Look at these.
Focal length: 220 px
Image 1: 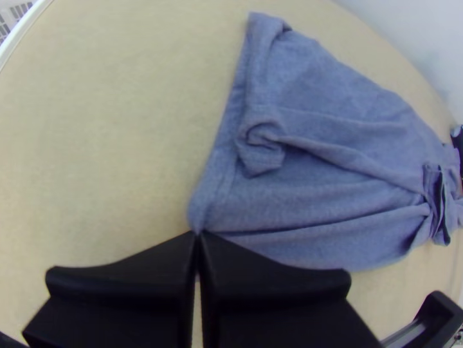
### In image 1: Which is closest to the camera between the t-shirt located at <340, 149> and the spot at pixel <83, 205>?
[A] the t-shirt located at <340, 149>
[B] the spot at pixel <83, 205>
B

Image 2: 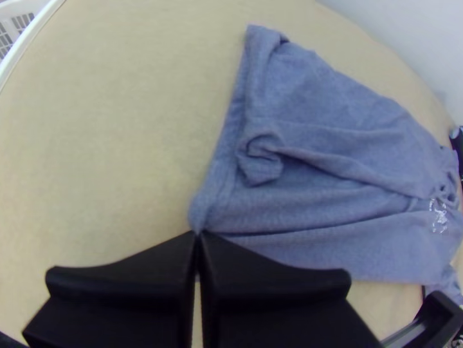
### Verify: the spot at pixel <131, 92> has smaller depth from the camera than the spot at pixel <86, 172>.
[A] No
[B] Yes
A

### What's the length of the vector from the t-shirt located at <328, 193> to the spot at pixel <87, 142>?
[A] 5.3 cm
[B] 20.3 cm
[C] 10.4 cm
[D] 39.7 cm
B

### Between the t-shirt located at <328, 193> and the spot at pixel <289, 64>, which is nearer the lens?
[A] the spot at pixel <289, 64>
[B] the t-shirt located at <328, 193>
B

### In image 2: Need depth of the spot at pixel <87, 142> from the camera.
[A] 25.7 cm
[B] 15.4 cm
B

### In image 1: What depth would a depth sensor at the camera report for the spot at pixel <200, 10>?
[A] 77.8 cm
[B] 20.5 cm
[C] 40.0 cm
B

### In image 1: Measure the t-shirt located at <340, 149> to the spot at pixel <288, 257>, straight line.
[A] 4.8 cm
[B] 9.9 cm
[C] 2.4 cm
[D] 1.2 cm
B

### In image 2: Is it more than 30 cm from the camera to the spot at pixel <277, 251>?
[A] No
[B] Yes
A

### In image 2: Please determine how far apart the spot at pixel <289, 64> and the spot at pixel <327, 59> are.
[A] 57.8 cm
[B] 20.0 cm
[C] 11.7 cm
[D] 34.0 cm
C

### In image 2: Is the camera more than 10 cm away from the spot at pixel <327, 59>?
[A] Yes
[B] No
A

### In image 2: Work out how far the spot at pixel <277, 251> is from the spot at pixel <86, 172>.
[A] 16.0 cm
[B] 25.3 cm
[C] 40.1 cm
A

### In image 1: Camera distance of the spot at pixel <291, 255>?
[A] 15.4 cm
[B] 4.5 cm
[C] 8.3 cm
A

